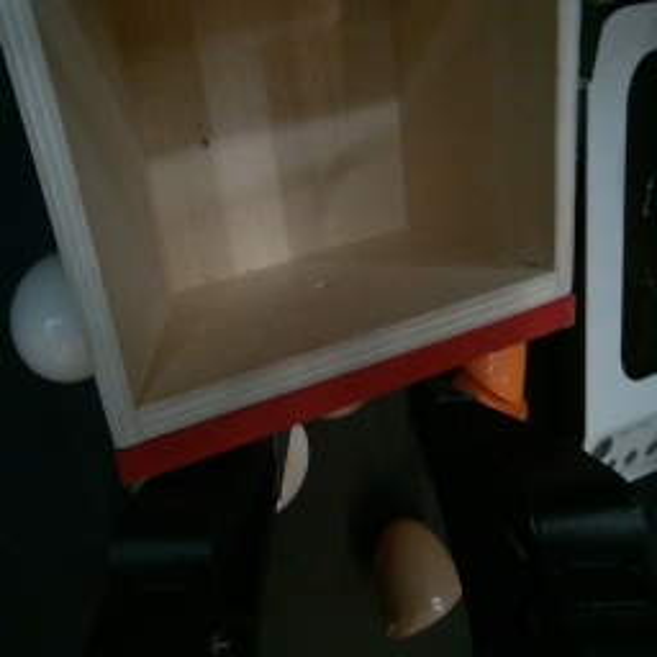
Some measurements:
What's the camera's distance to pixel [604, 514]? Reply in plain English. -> Approximately 0.070m.
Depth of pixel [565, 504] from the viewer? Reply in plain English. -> Depth: 0.071m.
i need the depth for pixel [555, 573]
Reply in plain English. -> Close to 0.069m.
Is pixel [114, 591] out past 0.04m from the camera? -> yes
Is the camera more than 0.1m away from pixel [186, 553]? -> no
